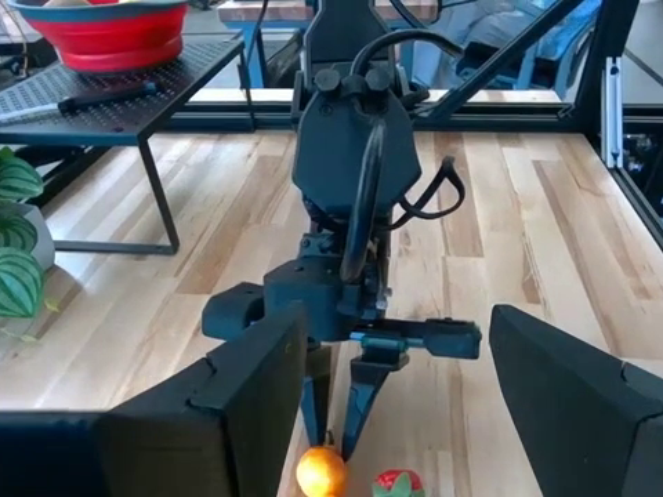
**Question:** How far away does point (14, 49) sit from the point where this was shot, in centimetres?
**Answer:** roughly 463.0 cm

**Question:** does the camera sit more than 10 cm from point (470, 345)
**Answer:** yes

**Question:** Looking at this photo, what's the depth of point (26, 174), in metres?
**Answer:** roughly 0.412 m

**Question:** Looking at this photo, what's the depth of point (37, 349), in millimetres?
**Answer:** roughly 400 mm

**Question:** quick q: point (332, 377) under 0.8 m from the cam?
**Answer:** yes

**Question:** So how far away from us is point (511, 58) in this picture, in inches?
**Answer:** roughly 24.2 in

